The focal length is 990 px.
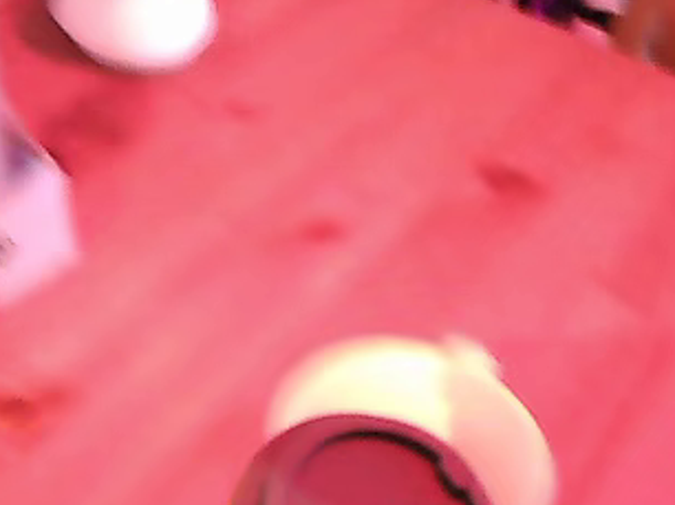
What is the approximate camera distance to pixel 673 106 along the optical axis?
58.4 centimetres

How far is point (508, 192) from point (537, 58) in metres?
0.130

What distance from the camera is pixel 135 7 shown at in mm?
527

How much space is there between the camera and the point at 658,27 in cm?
67.1

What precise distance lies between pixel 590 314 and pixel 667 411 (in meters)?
0.059

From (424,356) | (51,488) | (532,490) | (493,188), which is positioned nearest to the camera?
(532,490)

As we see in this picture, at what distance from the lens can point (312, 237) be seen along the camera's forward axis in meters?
0.471

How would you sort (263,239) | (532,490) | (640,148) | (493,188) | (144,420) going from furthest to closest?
(640,148)
(493,188)
(263,239)
(144,420)
(532,490)

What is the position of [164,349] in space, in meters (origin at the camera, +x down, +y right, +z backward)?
(0.040, -0.072, -0.410)

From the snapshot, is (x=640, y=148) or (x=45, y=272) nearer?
(x=45, y=272)

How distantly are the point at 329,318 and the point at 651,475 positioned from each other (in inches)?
5.83

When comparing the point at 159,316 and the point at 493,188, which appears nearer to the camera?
the point at 159,316

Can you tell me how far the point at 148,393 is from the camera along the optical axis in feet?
1.286

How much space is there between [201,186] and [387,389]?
0.205 m

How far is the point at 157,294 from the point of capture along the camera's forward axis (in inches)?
17.04

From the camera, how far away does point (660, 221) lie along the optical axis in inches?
19.96

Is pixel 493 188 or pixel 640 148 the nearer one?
pixel 493 188

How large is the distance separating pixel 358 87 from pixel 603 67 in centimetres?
15.2

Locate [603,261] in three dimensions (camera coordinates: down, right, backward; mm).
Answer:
(5, 127, -481)

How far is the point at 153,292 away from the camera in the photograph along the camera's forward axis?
433mm

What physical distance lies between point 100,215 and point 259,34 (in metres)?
0.178

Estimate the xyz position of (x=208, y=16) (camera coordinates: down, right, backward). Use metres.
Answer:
(-0.128, -0.071, -0.565)

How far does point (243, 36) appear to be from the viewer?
0.587 meters
